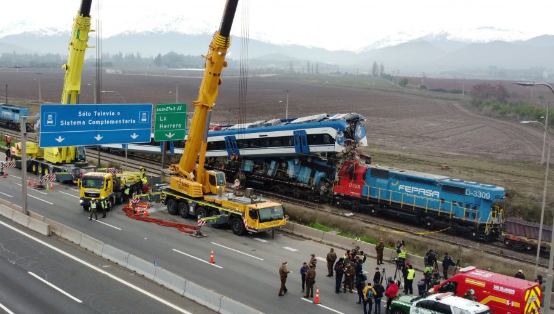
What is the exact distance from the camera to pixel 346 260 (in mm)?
21953

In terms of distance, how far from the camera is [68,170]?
134ft

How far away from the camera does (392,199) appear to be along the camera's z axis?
34.2 metres

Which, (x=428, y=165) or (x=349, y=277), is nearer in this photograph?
(x=349, y=277)

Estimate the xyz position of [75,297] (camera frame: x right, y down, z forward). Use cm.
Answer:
(-735, 513, 1919)

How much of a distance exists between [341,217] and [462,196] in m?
7.61

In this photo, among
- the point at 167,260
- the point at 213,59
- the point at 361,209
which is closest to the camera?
the point at 167,260

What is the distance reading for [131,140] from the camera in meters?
32.3

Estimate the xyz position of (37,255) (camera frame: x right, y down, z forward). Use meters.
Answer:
(-10.73, 4.43, 23.59)

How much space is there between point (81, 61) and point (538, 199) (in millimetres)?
35498

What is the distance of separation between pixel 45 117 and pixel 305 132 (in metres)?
17.1

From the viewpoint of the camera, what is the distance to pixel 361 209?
35.9 metres

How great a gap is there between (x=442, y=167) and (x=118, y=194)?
1245 inches

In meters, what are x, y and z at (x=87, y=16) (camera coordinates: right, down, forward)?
(-13.31, -9.82, 36.88)

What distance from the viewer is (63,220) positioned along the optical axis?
30.4 metres

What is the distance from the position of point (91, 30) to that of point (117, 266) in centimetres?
2243

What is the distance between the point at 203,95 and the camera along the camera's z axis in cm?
3059

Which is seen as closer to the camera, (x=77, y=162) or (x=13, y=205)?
(x=13, y=205)

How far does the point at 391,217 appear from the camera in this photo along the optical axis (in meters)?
35.0

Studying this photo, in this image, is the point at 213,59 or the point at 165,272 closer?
the point at 165,272

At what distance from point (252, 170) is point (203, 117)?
12461 mm

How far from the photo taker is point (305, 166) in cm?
3950

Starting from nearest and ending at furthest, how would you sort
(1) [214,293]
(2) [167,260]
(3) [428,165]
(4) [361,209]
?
(1) [214,293], (2) [167,260], (4) [361,209], (3) [428,165]
